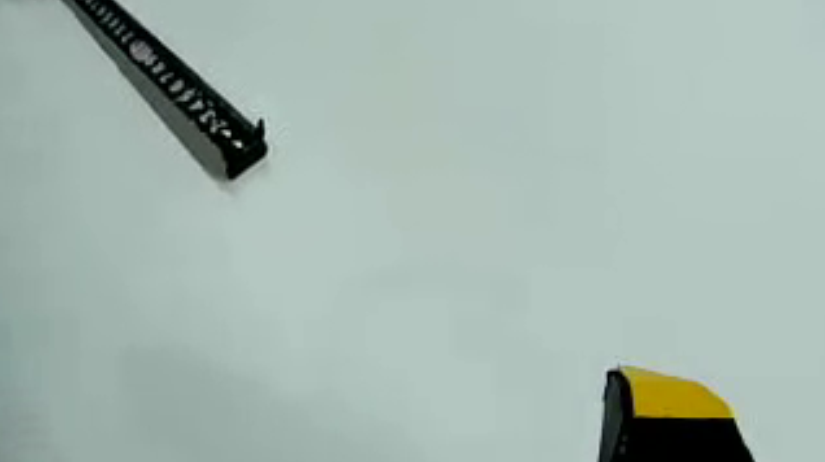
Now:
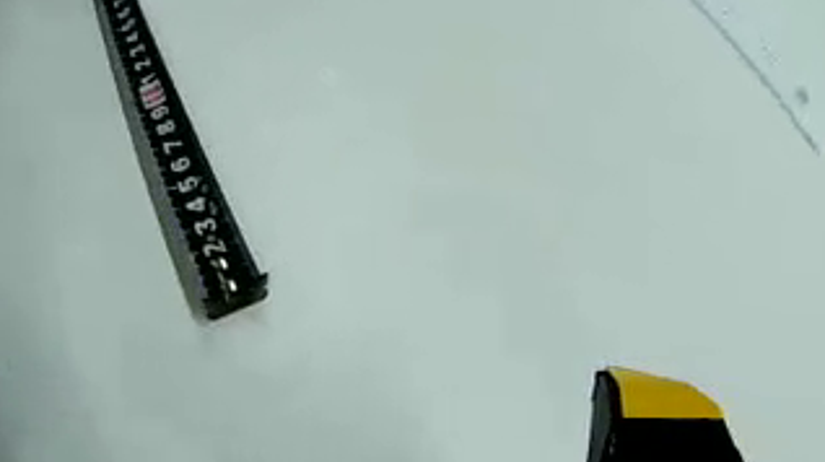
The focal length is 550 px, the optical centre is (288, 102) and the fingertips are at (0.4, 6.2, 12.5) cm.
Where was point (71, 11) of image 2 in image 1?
[56, 30]
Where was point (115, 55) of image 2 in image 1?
[111, 45]
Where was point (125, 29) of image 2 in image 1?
[111, 26]
